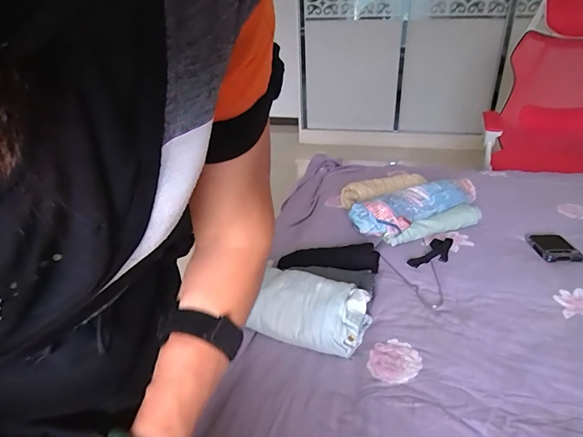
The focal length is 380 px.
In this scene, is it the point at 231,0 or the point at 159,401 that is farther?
the point at 159,401

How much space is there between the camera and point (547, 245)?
81.2 centimetres

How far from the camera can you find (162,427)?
0.264m

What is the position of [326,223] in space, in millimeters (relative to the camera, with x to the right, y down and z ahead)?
(99, 15, 1056)

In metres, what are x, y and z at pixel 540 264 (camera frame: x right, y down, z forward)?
(0.508, 0.094, 0.750)

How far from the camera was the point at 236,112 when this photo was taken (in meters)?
0.240

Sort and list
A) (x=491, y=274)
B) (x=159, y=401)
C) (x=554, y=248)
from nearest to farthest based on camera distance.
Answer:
(x=159, y=401), (x=491, y=274), (x=554, y=248)

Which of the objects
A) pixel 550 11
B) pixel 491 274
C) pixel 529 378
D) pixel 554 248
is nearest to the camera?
pixel 529 378

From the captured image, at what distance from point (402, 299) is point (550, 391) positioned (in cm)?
25.8

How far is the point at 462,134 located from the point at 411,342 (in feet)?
7.984

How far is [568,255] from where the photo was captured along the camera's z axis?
2.475 feet

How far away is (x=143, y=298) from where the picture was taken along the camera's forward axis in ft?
1.592

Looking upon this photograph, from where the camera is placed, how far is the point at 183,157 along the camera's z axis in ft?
0.707

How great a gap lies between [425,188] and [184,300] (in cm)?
70.6

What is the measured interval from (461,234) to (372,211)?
9.09 inches

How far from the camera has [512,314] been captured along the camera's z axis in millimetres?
620

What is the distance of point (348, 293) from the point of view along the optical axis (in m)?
0.618

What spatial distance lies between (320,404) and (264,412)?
0.077m

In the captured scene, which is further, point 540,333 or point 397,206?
point 397,206

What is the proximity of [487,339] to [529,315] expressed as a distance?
0.098 metres

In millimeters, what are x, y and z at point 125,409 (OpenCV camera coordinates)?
(-214, 248, 506)

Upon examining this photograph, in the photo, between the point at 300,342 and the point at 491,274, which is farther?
the point at 491,274

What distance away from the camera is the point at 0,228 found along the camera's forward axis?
167mm
